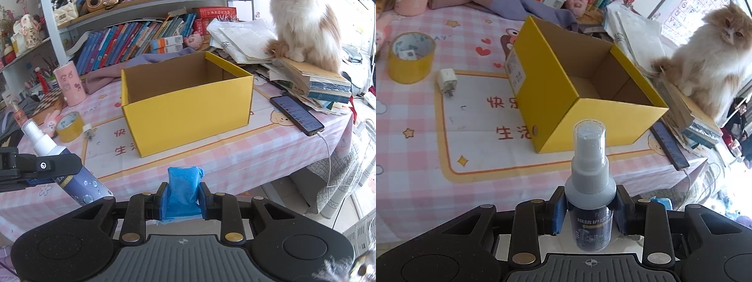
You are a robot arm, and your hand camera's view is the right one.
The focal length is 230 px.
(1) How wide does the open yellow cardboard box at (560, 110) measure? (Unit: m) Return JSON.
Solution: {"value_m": 0.292}
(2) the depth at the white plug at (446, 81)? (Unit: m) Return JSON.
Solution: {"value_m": 0.282}
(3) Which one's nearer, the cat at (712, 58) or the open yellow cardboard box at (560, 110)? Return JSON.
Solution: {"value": "open yellow cardboard box"}
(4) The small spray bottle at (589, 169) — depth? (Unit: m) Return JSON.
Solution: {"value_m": 0.113}
